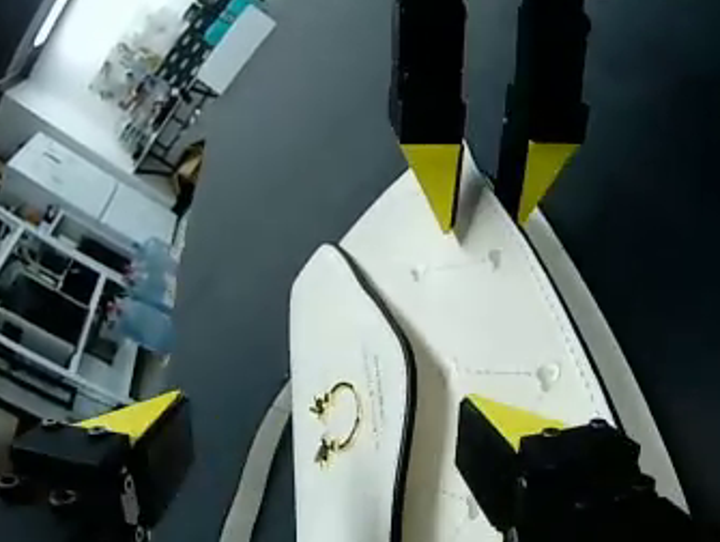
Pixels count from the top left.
(1) Is pixel (703, 192) less than 30cm away from where the picture was taken?
Solution: Yes
(2) If I drew a straight line from pixel (325, 78) to pixel (338, 476), how long would it be?
Solution: 54cm
(3) Are the camera and pixel (91, 194) separated by more than 200cm?
Solution: Yes
(4) I want to know how far pixel (325, 78) is from the camera.
Solution: 58cm
